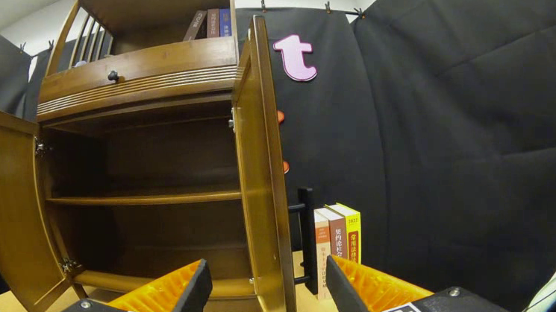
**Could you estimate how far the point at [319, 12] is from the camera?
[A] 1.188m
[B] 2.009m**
[A]

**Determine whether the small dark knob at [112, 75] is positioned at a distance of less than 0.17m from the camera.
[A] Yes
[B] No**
[B]

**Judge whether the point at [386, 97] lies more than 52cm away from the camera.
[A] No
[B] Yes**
[B]

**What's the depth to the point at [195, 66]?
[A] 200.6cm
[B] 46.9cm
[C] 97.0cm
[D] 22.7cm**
[B]

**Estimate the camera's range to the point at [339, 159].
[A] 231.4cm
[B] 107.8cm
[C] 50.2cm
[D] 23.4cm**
[B]

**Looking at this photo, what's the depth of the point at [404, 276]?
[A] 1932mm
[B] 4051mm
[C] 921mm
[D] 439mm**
[C]

